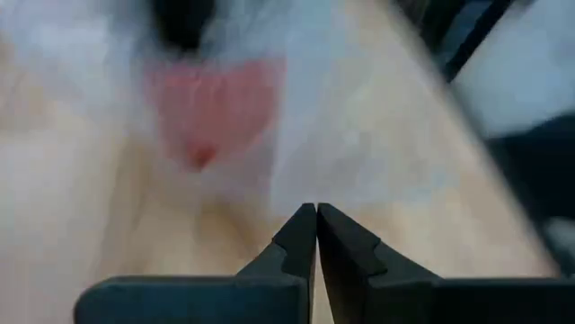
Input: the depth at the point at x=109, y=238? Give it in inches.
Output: ~7.4 in
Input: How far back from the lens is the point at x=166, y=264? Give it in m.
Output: ~0.185 m
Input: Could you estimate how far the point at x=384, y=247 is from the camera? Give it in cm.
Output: ~7.1 cm
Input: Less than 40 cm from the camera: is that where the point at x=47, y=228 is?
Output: Yes
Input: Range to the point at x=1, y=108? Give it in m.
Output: ~0.237 m
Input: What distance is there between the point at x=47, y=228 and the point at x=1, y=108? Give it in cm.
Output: ~12.9 cm
